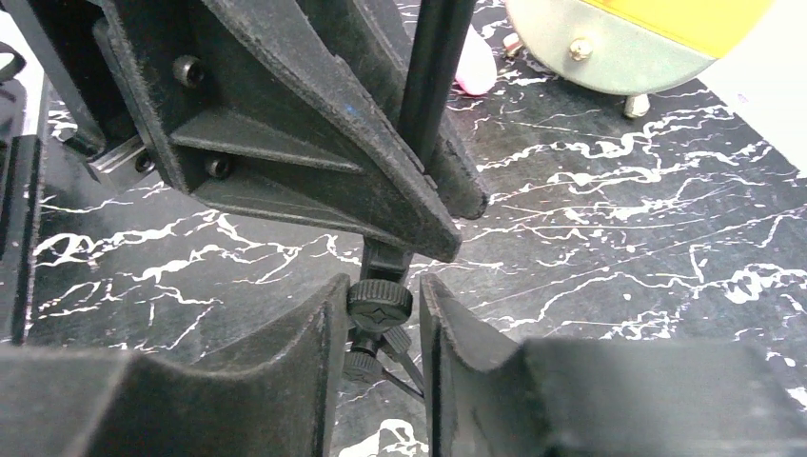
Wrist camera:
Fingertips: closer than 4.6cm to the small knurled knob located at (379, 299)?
yes
